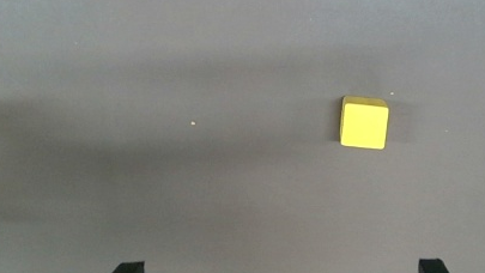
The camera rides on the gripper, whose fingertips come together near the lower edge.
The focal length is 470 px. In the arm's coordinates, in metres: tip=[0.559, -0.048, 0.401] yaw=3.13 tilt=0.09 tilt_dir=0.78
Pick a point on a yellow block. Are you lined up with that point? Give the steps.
Yellow block: at (364, 115)
Going straight down, the gripper lands at: (321, 89)
Gap right in the image ≈ 0.049 m
Gap up in the image ≈ -0.023 m
Image right, in the arm's axes = (cos(yaw), sin(yaw)) = (cos(3.13), sin(3.13)) = (-1.000, 0.012)
Image up, in the arm's axes = (-sin(yaw), cos(yaw)) = (-0.012, -1.000)
Move = gap right * image right + gap up * image up = 0.049 * (-1.000, 0.012) + (-0.023) * (-0.012, -1.000) = (-0.049, 0.024) m
New position = tip + move = (0.559, -0.048) + (-0.049, 0.024) = (0.510, -0.024) m
Distance to move = sqrt((-0.049)^2 + 0.024^2) = 0.055 m
Lined up (within 0.02 m)? 0.055 >= 0.02, so no
